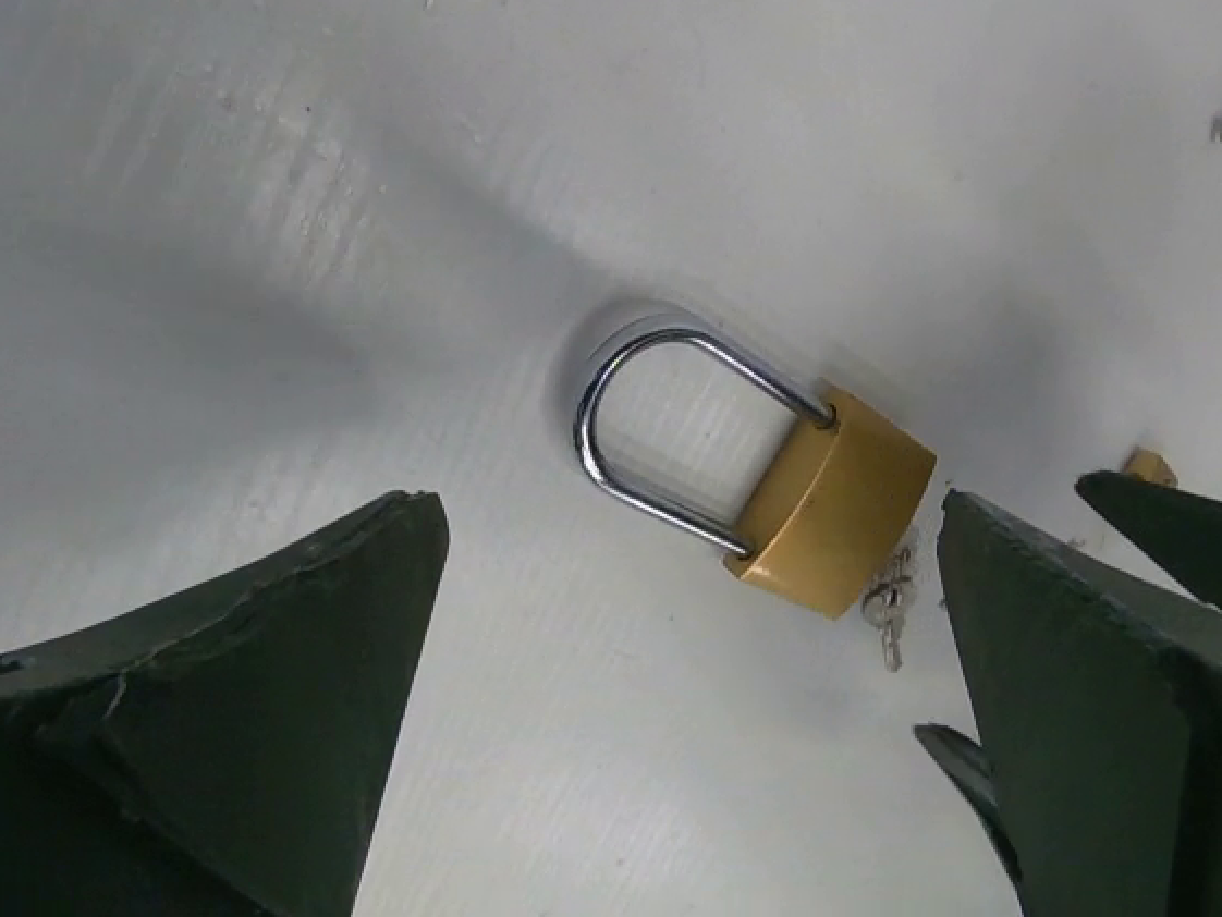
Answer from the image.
The curved chrome shackle at (676, 327) and the larger padlock at (822, 523) sit about 68 mm from each other.
The span of the larger padlock from edge to edge is 46 mm.
From the look of it, the small key is 283 mm from the camera.
